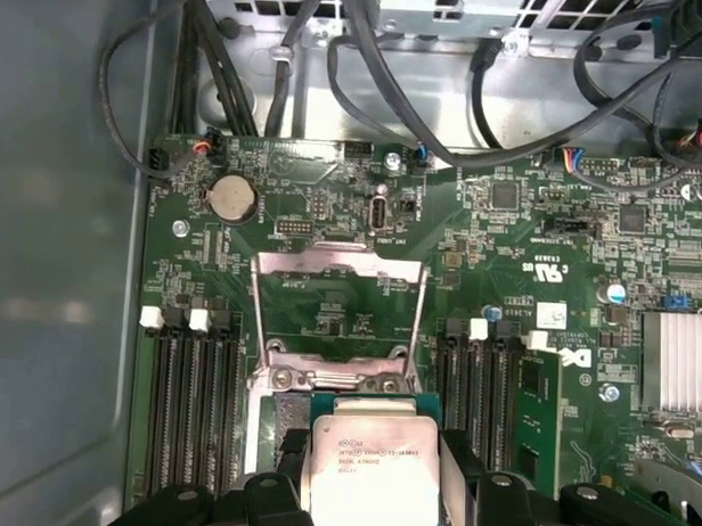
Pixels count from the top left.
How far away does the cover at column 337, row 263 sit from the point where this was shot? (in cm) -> 20.3 centimetres.
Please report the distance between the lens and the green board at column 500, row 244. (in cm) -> 20.4 centimetres.
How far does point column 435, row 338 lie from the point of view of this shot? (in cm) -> 20.0 centimetres.
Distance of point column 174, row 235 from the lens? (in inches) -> 8.0 inches.
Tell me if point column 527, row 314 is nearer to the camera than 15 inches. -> Yes.
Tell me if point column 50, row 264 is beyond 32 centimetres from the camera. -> No.
